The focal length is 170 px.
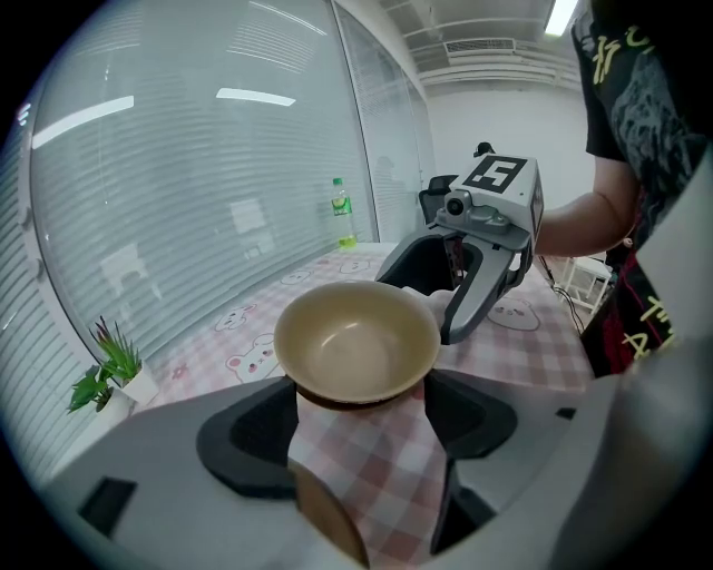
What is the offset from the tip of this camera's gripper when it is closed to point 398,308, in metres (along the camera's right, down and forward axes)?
(0.023, -0.035, 0.026)

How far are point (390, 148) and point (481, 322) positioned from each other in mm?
1163

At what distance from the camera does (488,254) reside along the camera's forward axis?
0.390 feet

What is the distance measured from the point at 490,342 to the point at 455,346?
0.045 m

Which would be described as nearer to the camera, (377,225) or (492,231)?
(492,231)

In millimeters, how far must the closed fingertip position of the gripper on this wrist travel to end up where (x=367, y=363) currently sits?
16

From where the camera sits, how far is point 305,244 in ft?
1.772

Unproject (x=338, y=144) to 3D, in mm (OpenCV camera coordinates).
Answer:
(-90, -579, 558)

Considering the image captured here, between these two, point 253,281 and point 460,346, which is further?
point 253,281

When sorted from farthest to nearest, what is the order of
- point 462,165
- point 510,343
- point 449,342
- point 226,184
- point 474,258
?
point 462,165 > point 226,184 > point 510,343 > point 474,258 > point 449,342

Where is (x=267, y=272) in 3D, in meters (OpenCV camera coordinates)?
(-0.264, -0.041, 0.444)

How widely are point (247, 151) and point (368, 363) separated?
0.539 m

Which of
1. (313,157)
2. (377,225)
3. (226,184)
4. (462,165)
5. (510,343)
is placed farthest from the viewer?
(462,165)

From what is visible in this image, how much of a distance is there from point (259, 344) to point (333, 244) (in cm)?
48.8

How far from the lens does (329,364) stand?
0.131m

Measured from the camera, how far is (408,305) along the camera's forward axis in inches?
5.18

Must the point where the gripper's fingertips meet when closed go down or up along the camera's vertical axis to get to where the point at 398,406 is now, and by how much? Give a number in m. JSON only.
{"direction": "down", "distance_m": 0.052}

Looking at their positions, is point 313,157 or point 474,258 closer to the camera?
point 474,258

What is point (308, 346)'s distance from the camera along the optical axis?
127 mm

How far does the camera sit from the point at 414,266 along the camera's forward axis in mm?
187

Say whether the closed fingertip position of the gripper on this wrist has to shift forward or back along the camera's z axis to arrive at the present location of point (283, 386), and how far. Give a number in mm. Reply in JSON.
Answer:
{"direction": "back", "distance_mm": 24}

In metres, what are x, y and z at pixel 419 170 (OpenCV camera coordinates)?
(0.589, -1.157, 1.430)

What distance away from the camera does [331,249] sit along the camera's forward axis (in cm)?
61.2

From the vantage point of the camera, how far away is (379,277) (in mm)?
175

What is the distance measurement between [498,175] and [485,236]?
0.211 ft

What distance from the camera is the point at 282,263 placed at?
1.573 feet

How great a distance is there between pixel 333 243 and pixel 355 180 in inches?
12.98
